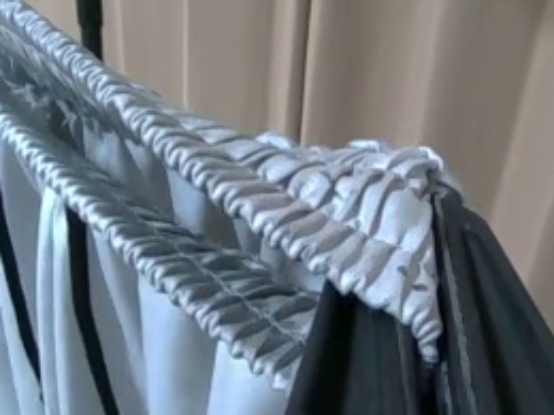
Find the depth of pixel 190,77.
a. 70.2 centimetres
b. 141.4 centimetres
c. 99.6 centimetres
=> c
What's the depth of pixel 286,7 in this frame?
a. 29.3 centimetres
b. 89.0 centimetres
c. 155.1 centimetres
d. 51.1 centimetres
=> b
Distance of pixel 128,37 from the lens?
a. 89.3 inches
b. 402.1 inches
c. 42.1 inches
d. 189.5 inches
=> c
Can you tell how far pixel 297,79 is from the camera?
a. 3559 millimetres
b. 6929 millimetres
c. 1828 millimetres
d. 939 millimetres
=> d
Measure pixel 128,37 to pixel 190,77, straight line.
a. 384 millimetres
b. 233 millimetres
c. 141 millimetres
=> c
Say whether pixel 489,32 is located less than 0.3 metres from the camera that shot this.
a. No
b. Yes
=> a
